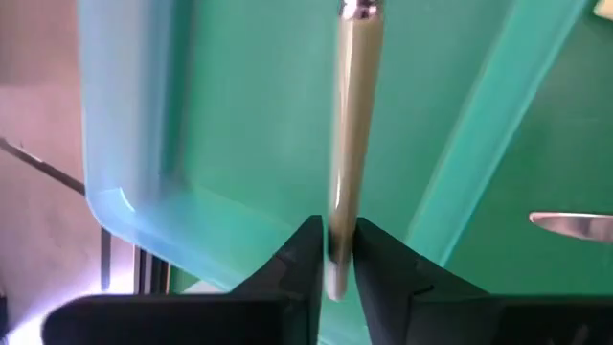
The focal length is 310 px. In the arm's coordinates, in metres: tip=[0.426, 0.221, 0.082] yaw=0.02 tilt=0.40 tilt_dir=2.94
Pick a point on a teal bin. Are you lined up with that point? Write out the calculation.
Teal bin: at (207, 80)
Where the gripper would land: (378, 178)
Offset right in the image ≈ -0.109 m
Offset up in the image ≈ 0.053 m
Image right, in the arm's axes = (cos(yaw), sin(yaw)) = (cos(0.02), sin(0.02)) = (1.000, 0.020)
Image up, in the arm's axes = (-sin(yaw), cos(yaw)) = (-0.020, 1.000)
Move = offset right × image right + offset up × image up = -0.109 × (1.000, 0.020) + 0.053 × (-0.020, 1.000) = (-0.110, 0.051) m
Target = tip + move = (0.426, 0.221) + (-0.110, 0.051) = (0.316, 0.272) m
Length of the move = √((-0.110)² + 0.051²) = 0.121 m
Lined up (within 0.02 m)? 0.121 ≥ 0.02, so no
